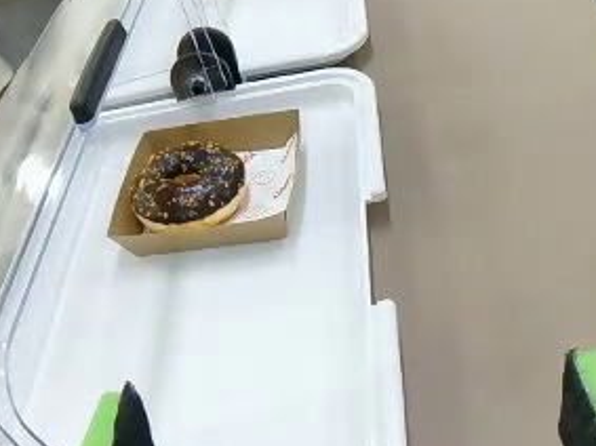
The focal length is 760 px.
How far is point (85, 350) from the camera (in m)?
0.516
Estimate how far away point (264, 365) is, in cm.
47.2
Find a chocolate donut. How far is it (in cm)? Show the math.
Pixel: (190, 186)
Opposite edges: (132, 189), (246, 181)
Size in pixels = √((246 − 132)² + (189 − 181)²) = 114 px
Actual size ≈ 9.1 cm
Distance from the camera = focal length × actual size / size in pixels = 760 × 9.1 / 114 = 60.7 cm
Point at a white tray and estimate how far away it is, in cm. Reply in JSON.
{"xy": [255, 352], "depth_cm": 48.3}
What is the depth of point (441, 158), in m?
0.592
